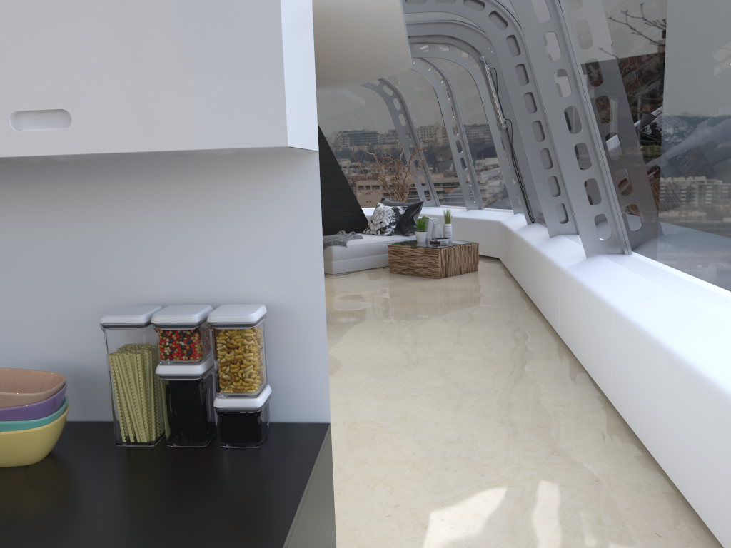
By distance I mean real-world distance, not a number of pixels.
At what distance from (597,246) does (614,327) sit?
5.31ft

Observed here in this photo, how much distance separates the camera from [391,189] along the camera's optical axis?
12.1 meters

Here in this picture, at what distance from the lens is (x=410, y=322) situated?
20.1 ft

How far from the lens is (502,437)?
347 cm

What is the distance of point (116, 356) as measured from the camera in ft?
4.71

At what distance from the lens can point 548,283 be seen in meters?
5.71

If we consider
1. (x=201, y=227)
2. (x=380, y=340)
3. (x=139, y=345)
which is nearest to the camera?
(x=139, y=345)

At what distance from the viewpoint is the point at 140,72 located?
1.15m

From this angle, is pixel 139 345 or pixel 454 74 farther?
pixel 454 74

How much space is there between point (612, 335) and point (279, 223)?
9.22 ft

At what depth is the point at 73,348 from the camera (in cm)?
162

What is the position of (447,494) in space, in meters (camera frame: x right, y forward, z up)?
(0.38, 2.89, -1.01)

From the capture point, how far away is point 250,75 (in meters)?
1.13

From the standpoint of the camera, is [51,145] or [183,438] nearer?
[51,145]

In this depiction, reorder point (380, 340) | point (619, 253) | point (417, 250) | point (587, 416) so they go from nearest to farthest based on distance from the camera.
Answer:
point (587, 416)
point (619, 253)
point (380, 340)
point (417, 250)

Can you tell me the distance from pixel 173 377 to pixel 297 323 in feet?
1.03

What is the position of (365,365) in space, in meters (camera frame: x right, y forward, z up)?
(0.00, 4.83, -0.70)

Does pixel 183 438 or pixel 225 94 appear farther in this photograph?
pixel 183 438

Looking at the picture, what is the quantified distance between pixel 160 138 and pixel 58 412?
0.67m

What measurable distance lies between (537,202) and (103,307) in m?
7.11

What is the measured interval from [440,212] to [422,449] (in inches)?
328

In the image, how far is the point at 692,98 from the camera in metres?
3.08

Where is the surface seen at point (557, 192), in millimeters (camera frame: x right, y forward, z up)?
(2023, 6658, 860)
